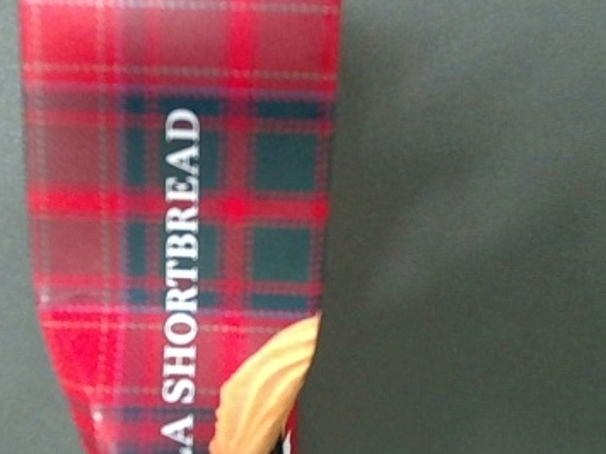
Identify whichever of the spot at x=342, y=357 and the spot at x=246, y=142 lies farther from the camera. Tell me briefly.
My answer is the spot at x=342, y=357.
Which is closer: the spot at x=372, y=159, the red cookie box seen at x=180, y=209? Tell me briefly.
The red cookie box seen at x=180, y=209.
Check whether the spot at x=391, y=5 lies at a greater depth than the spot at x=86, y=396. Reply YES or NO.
YES.
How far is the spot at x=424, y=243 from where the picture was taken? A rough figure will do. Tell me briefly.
Depth: 19 cm.
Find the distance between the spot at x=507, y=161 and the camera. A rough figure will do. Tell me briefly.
Depth: 19 cm.
